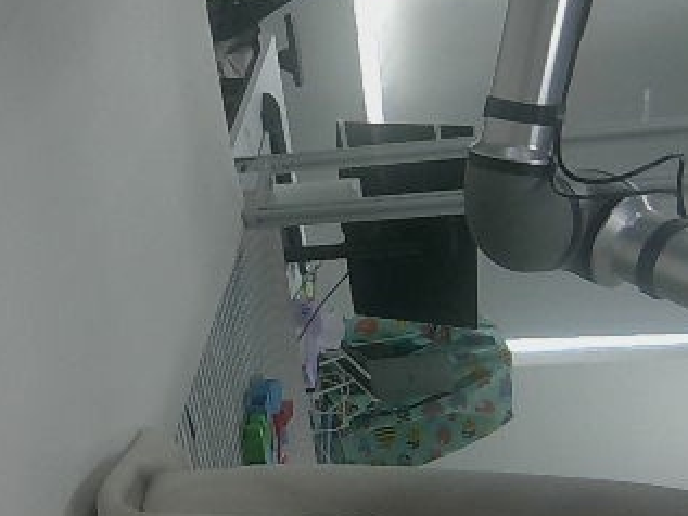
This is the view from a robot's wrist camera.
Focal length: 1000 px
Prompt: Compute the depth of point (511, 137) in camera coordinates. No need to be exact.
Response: approx. 1096 millimeters

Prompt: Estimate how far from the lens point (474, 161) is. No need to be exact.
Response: approx. 1134 millimeters

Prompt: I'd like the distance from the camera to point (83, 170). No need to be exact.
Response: approx. 946 millimeters

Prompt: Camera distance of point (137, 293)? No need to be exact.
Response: approx. 1088 millimeters

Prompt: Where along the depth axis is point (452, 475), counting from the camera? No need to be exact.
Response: approx. 937 millimeters

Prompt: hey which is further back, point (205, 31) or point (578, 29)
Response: point (205, 31)

